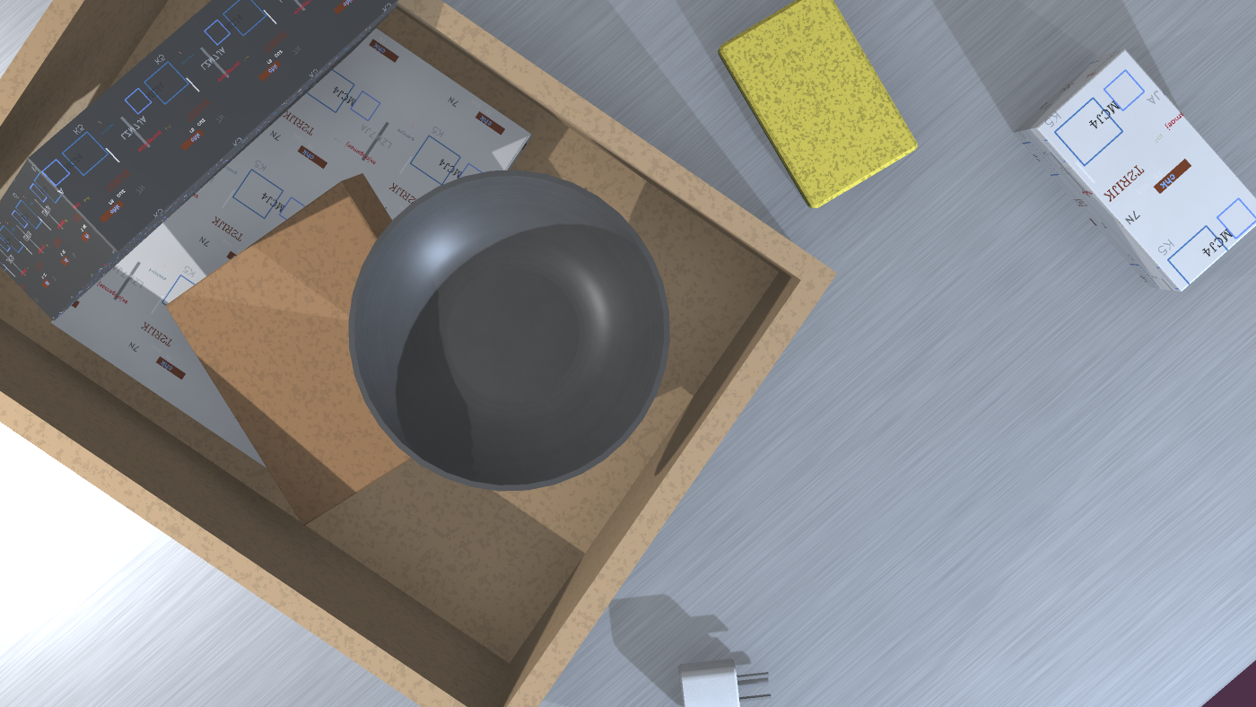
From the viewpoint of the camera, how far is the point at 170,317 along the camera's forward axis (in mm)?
1341

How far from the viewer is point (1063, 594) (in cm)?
138.1

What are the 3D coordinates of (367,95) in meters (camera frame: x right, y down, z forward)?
(-0.145, -0.144, 1.334)

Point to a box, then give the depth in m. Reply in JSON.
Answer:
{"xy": [1140, 171], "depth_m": 1.289}

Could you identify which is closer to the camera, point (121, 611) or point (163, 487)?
point (163, 487)

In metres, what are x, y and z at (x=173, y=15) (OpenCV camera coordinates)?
(-0.258, -0.192, 1.357)

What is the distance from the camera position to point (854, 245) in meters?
1.369

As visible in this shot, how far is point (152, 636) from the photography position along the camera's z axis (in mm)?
1381

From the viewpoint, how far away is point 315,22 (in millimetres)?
1150

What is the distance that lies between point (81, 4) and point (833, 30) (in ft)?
1.357

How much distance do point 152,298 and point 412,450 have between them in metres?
0.218

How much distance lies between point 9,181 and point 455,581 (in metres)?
0.336

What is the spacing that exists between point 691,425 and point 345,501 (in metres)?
0.233

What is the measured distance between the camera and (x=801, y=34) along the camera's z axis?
1335 mm

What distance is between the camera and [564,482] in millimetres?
1373

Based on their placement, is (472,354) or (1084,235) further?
(1084,235)

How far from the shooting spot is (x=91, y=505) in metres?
1.376

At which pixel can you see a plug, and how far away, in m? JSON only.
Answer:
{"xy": [717, 684], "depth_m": 1.351}
